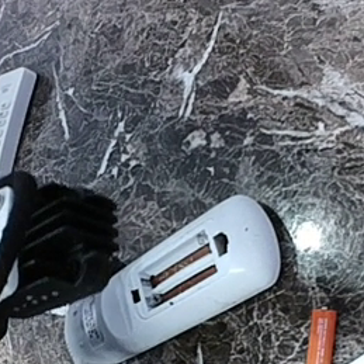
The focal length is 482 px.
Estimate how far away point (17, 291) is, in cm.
14.2
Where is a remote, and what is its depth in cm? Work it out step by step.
Pixel: (169, 281)
Edges: (151, 249), (192, 327)
Apparent size = √((192 − 151)² + (327 − 249)²) = 88 px
True size ≈ 4.3 cm
Depth = focal length × true size / apparent size = 482 × 4.3 / 88 = 23.6 cm
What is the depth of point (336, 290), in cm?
19.5
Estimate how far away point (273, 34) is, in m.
0.24
